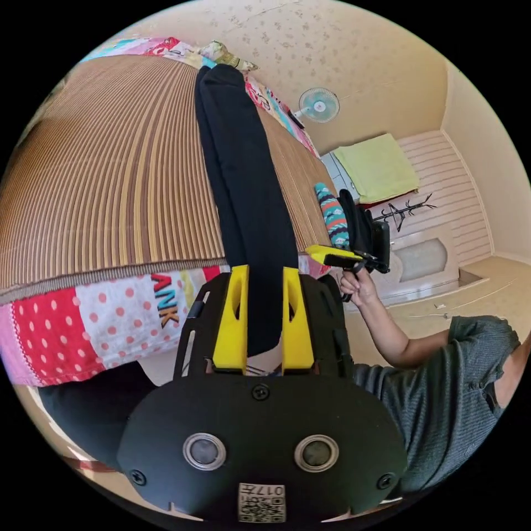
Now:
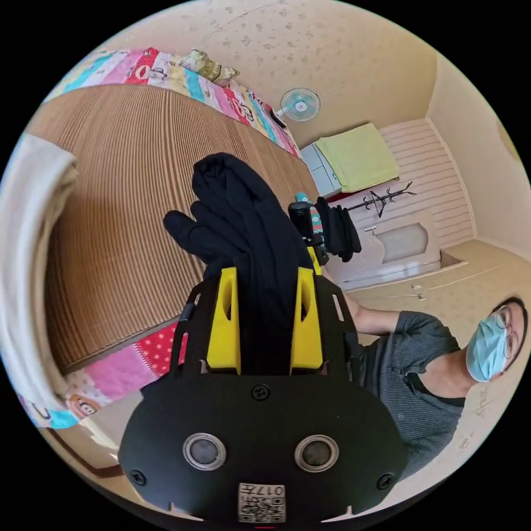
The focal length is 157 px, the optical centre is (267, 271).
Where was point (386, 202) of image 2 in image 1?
[405, 216]
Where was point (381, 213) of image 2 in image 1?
[400, 228]
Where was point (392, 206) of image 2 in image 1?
[411, 220]
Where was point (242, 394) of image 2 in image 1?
on the gripper
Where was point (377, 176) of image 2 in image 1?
[396, 188]
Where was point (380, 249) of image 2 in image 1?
[398, 267]
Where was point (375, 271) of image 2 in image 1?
[393, 291]
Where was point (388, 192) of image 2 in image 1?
[407, 205]
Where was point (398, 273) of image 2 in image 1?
[417, 293]
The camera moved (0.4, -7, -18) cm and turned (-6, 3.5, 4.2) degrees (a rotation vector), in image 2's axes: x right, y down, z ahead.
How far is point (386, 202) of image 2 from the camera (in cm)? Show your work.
Match in image 1: (405, 216)
Lens distortion: too large to triangulate
Depth by eye ≈ 188.0 cm
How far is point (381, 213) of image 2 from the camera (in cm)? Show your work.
Match in image 1: (400, 228)
Lens distortion: too large to triangulate
Depth by eye ≈ 197.3 cm
